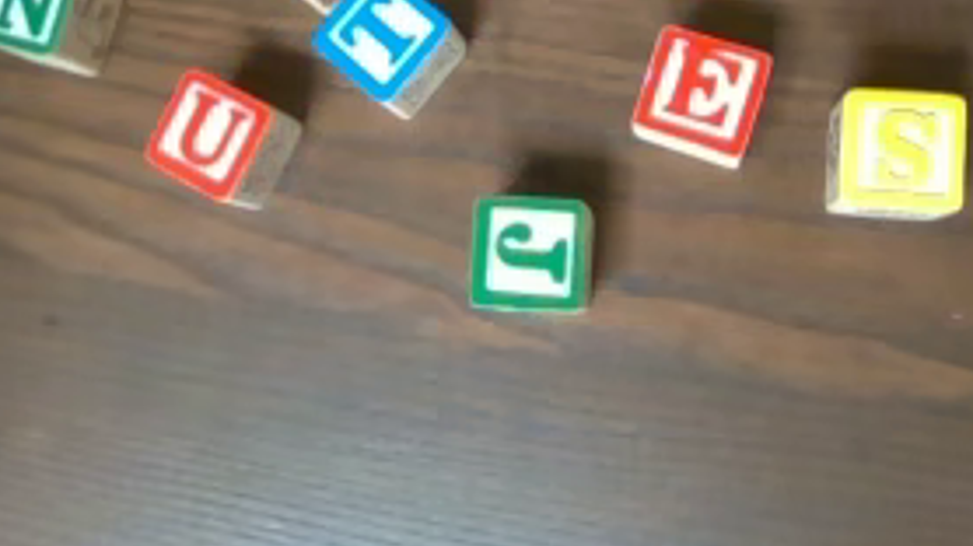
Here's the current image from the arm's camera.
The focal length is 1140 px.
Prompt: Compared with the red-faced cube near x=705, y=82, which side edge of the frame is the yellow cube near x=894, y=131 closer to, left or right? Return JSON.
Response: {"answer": "right"}

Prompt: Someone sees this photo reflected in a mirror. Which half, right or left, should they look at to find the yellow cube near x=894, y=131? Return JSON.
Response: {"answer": "left"}

